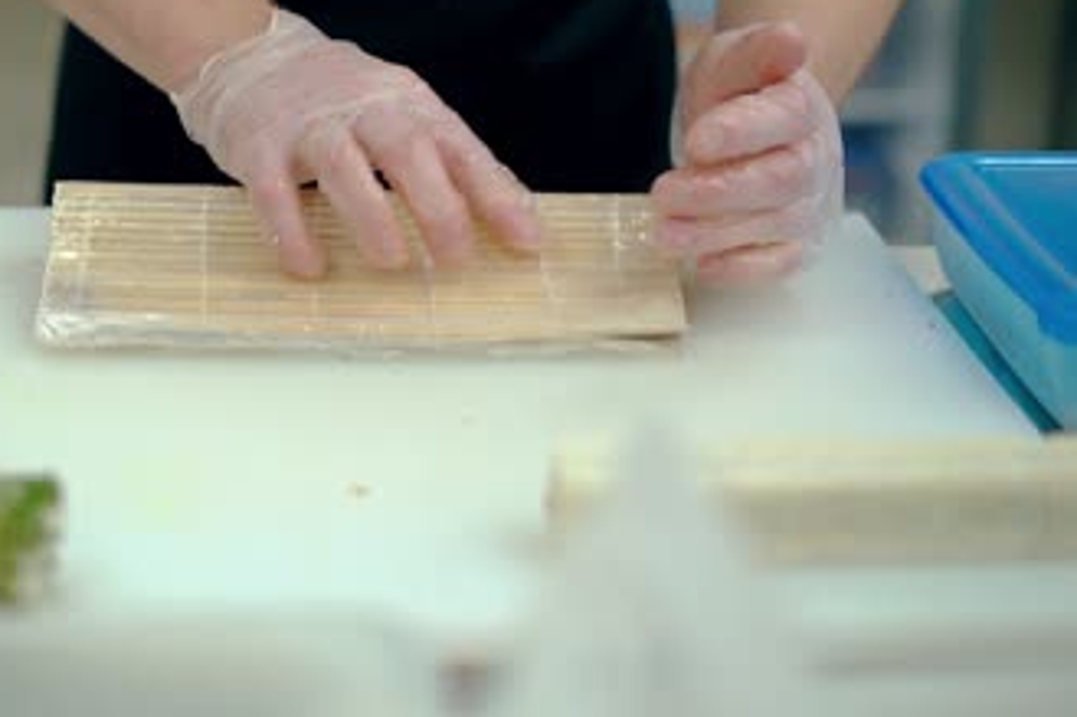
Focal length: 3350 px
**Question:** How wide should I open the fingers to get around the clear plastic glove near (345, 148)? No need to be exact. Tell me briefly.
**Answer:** Maybe 0.1 meters.

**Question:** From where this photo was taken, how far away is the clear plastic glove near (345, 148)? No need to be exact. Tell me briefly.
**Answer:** Roughly 1.4 meters.

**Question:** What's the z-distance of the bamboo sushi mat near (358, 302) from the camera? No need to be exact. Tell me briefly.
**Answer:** Around 1.4 meters.

